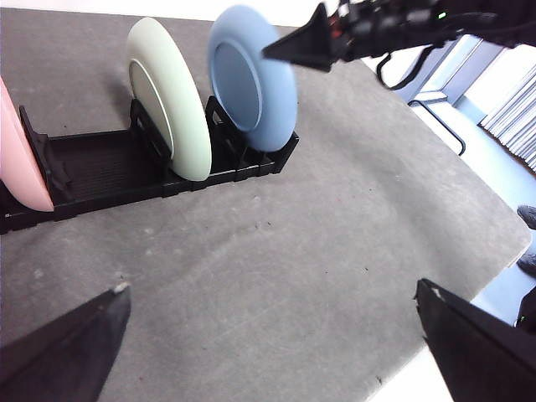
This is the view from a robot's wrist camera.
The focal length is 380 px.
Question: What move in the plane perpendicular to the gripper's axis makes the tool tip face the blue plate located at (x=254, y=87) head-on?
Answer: 0.025 m left, then 0.039 m up

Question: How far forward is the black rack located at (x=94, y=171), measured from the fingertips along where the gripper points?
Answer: approximately 0.367 m

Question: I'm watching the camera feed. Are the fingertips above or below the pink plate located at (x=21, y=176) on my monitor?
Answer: below

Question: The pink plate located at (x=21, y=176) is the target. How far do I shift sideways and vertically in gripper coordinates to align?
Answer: 0.214 m left, then 0.022 m down

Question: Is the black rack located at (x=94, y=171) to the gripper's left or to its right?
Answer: left

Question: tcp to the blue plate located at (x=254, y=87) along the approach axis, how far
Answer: approximately 0.371 m

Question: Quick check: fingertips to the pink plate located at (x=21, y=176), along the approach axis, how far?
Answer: approximately 0.203 m

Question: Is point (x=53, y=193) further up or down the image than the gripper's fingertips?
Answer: up

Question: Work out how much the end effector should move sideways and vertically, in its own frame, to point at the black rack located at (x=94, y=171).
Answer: 0.232 m left, then 0.064 m down

